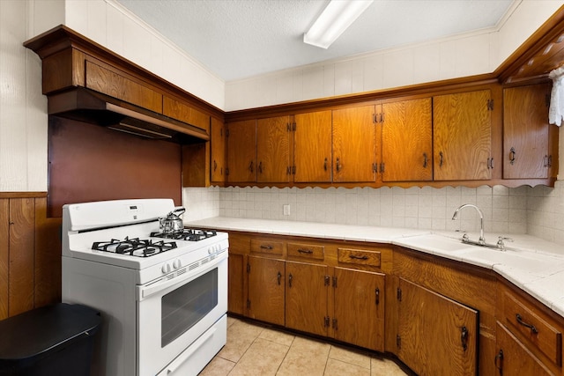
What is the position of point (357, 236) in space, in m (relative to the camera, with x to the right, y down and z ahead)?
(0.63, 0.40, 1.97)

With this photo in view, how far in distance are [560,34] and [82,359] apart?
2.89 metres

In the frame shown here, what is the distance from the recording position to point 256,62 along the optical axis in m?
2.66

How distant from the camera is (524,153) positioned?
1802 millimetres

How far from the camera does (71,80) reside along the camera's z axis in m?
1.42

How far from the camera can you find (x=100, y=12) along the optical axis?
1.76 m

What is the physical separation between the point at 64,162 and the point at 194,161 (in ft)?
3.75

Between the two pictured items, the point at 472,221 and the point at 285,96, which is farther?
the point at 285,96

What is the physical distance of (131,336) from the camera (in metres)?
1.26

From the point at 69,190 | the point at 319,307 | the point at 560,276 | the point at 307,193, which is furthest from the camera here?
the point at 307,193

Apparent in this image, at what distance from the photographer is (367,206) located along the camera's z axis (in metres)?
2.52

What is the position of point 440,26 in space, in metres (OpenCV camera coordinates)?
(1.38, -1.41, 2.07)

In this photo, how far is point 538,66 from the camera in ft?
5.10

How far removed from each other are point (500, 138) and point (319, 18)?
67.1 inches

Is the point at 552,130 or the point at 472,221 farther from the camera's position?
the point at 472,221

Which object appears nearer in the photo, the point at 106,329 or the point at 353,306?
the point at 106,329

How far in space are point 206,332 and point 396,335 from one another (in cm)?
144

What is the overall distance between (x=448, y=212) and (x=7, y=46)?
3486 mm

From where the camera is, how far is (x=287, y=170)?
259 cm

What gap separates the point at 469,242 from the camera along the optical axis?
6.02 feet

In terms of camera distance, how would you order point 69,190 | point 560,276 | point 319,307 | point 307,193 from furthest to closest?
point 307,193, point 319,307, point 69,190, point 560,276

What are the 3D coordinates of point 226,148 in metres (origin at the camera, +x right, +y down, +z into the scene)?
(-0.68, -0.48, 2.90)

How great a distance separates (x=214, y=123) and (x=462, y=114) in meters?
2.39
